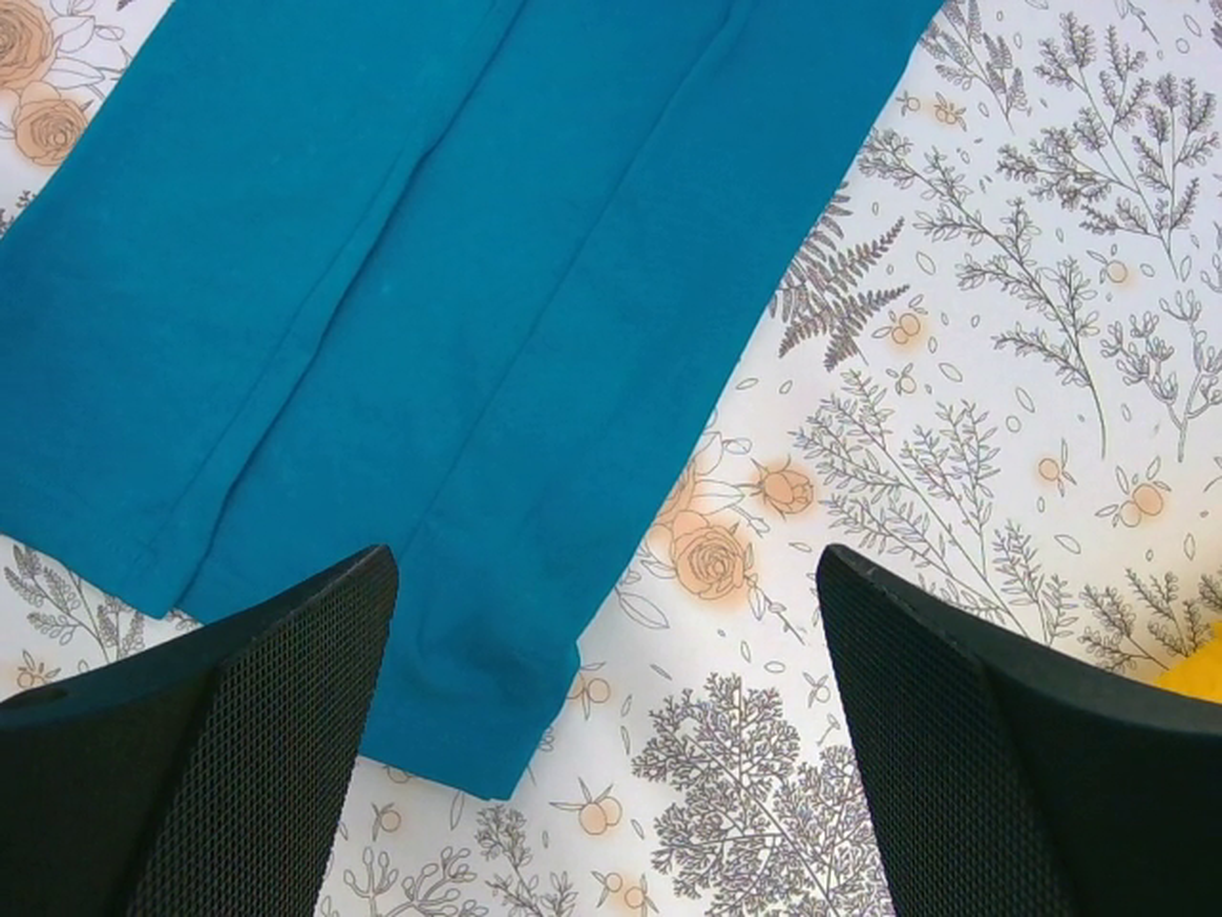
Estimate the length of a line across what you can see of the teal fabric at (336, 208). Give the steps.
Physical span ≈ 24.9 cm
Opposite edges: (117, 90), (709, 409)
Span in the image = √((709 − 117)² + (409 − 90)²) = 672 px
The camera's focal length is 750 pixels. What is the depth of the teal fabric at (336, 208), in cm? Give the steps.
Distance from the camera = focal length × physical span / span in the image = 750 × 24.9 / 672 = 27.8 cm
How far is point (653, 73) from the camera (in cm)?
29.4
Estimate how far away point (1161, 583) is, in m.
0.289
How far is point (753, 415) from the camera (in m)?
0.284
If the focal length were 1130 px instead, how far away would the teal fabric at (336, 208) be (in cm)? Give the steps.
Distance from the camera = focal length × physical span / span in the image = 1130 × 24.9 / 672 = 41.9 cm
